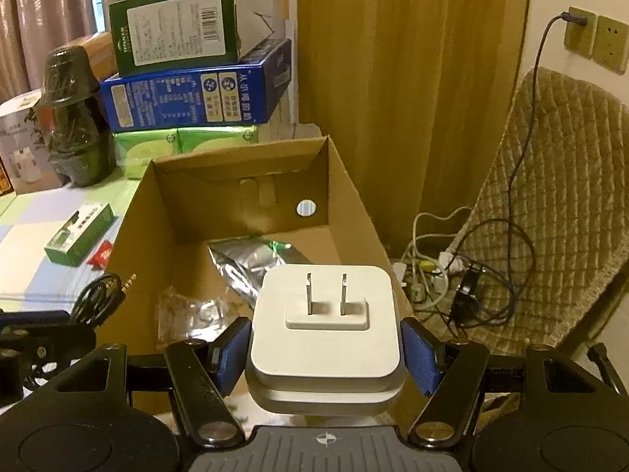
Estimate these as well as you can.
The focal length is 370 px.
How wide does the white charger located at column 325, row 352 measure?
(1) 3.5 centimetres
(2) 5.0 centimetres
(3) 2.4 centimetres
(2)

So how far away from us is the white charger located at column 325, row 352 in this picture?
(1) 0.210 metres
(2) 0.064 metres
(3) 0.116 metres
(3)

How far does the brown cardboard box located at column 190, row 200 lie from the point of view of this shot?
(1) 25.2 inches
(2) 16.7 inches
(2)

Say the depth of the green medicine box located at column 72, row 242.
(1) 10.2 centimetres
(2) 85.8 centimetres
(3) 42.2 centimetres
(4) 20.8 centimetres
(3)

